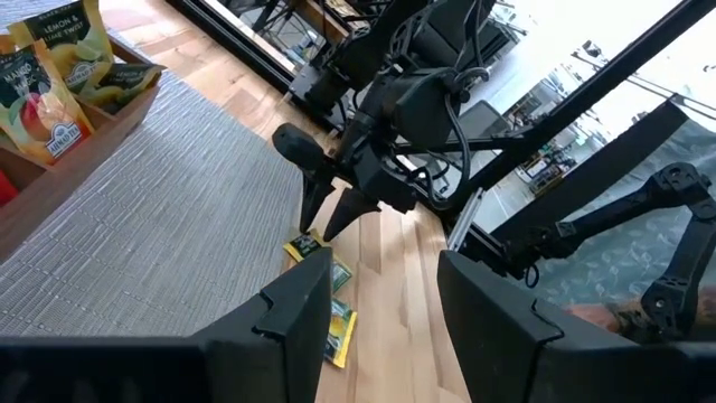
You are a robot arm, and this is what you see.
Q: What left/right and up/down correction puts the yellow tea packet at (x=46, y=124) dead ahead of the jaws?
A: left by 22.5 centimetres, up by 2.3 centimetres
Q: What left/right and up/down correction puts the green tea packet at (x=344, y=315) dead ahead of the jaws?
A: left by 2.9 centimetres, down by 19.1 centimetres
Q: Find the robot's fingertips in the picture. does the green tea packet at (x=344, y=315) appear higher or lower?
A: lower
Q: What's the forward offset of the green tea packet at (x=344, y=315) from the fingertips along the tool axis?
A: 23.3 centimetres
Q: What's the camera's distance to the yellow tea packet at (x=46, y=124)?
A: 24.5 centimetres
